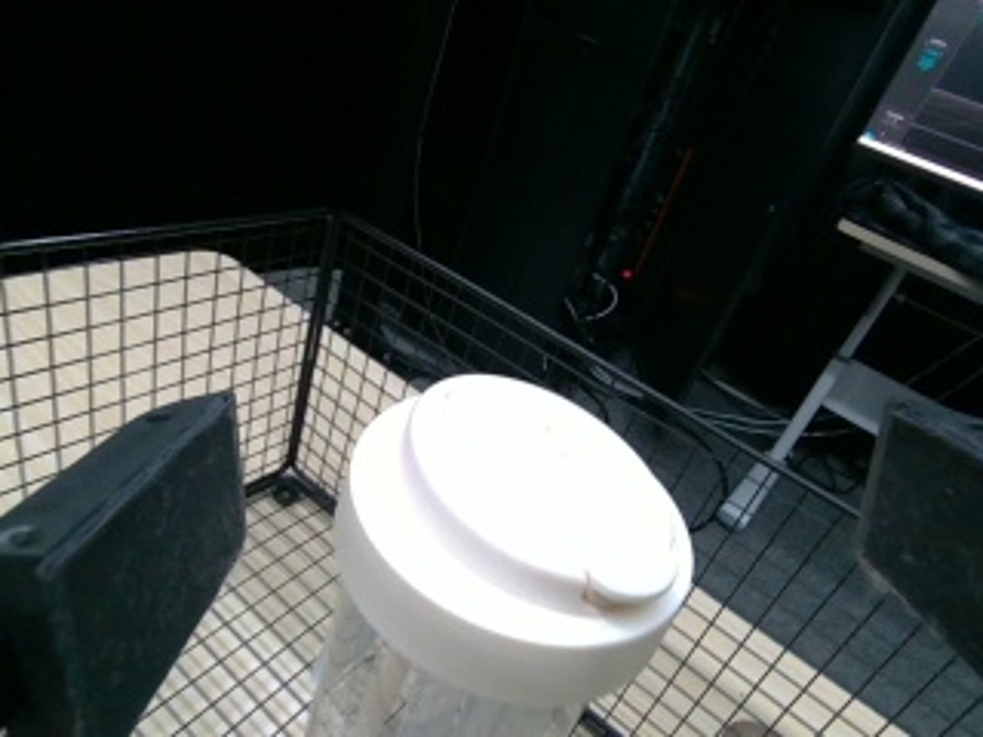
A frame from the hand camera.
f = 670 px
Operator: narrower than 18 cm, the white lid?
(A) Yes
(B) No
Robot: (A)
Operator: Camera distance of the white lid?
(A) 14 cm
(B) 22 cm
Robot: (A)
